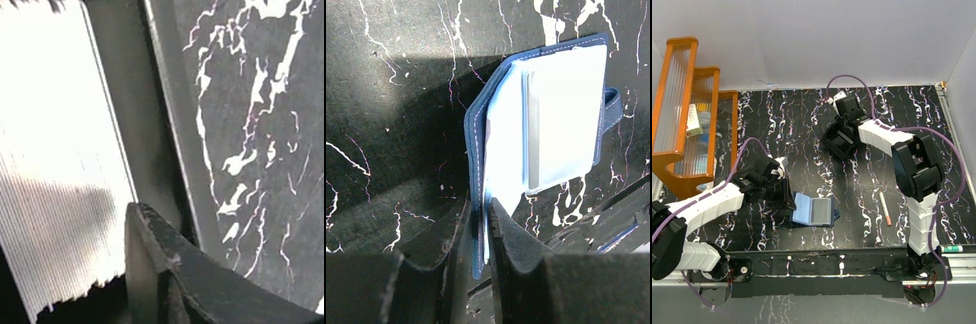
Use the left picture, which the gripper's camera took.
Question: Looking at this photo, is the credit cards at <35, 129> or the point at <193, 77> farther from where the picture was taken?
Options: the point at <193, 77> | the credit cards at <35, 129>
Answer: the point at <193, 77>

Question: What is the distance between the camera and the point at <260, 36>?
Options: 12.7 centimeters | 27.4 centimeters
Answer: 27.4 centimeters

Question: how far away is the point at <249, 58> from the credit cards at <35, 129>
Options: 15.8 centimeters | 8.1 centimeters | 30.8 centimeters
Answer: 15.8 centimeters

Question: Depth estimate for the point at <212, 88>, please.
Options: 17.6 centimeters | 25.9 centimeters
Answer: 25.9 centimeters

Question: Is the point at <269, 54> farther from the camera than the point at <118, 105>, or is it the other way around?
Options: the point at <269, 54> | the point at <118, 105>
Answer: the point at <269, 54>

